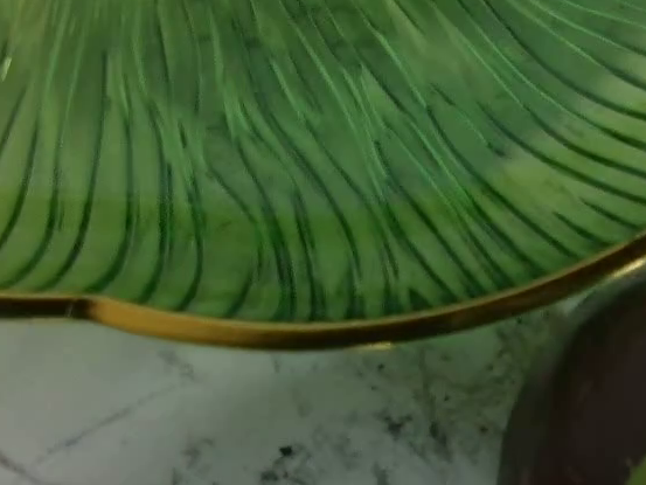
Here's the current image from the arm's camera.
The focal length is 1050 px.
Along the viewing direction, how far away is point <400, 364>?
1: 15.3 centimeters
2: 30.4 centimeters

1: 15.3 centimeters

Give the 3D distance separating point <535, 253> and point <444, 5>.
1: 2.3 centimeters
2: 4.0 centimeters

2: 4.0 centimeters

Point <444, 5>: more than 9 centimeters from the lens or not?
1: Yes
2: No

1: Yes

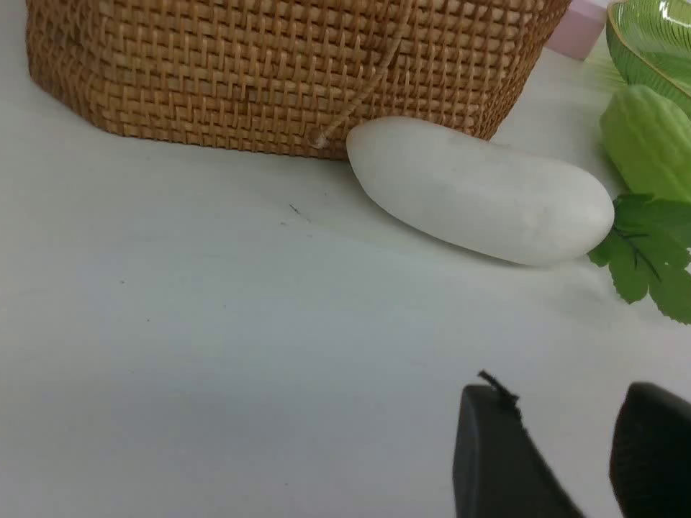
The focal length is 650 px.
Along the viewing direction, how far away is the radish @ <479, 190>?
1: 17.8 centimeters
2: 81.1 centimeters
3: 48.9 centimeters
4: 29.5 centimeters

4: 29.5 centimeters

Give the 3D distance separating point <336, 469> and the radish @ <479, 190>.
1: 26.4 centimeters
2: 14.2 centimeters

2: 14.2 centimeters

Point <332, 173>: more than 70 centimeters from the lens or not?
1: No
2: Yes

1: No

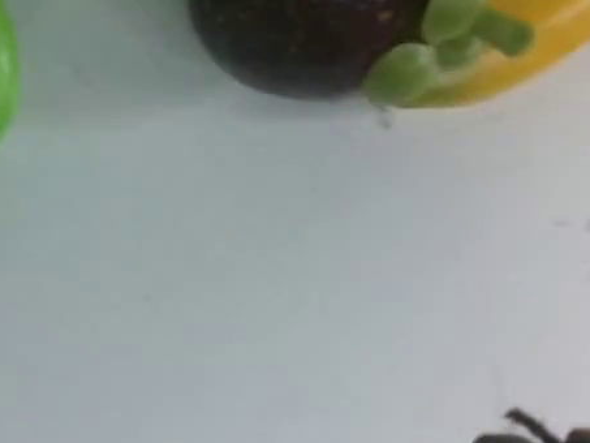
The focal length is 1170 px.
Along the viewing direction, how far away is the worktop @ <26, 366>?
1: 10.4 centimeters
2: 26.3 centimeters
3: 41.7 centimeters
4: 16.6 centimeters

2: 26.3 centimeters

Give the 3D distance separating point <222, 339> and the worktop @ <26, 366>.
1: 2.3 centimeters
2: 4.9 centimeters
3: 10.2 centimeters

2: 4.9 centimeters

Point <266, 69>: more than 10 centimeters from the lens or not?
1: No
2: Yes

2: Yes

